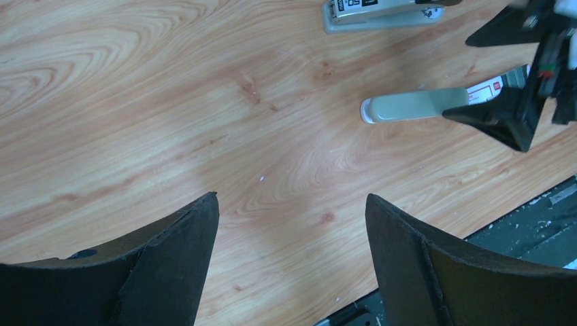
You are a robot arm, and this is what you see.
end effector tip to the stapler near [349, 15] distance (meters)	0.234
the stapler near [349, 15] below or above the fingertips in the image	above
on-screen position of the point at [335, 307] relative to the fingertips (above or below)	below
